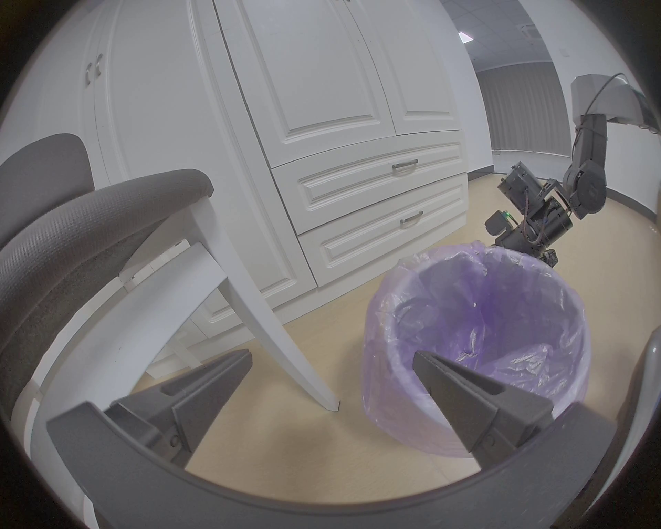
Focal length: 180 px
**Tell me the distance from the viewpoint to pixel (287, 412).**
It's 32.2 centimeters away.

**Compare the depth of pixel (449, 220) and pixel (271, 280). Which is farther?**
That's pixel (449, 220).

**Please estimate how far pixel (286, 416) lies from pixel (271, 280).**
Somewhere around 34.9 centimeters.

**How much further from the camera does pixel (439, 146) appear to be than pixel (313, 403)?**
by 19.0 centimeters

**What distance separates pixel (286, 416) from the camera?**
31.4 centimeters, roughly.

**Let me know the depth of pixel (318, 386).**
I'd say 24.0 centimeters.

